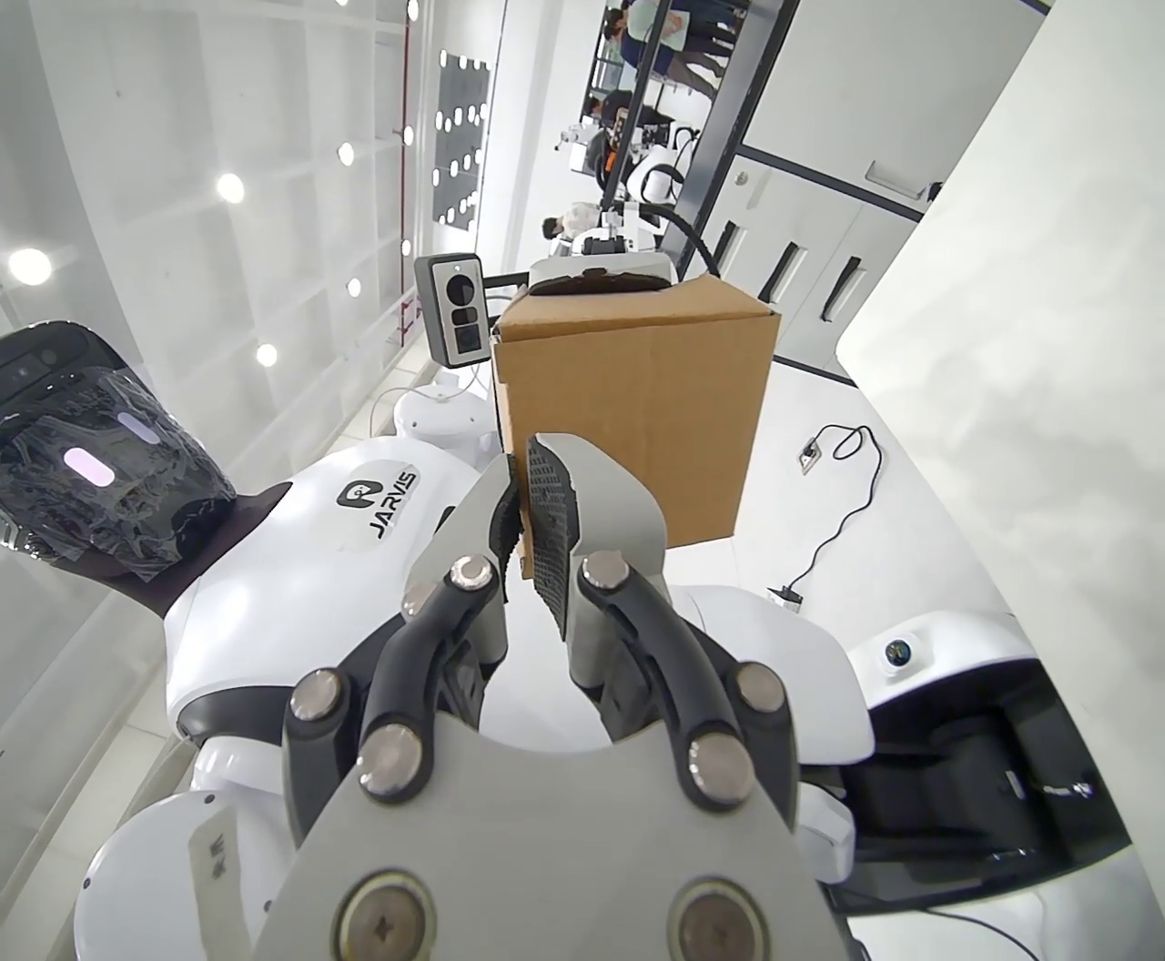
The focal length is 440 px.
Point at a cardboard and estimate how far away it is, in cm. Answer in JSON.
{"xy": [661, 379], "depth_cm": 13.5}
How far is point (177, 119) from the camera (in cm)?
312.6
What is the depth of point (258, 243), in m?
4.091
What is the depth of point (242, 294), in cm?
405.4
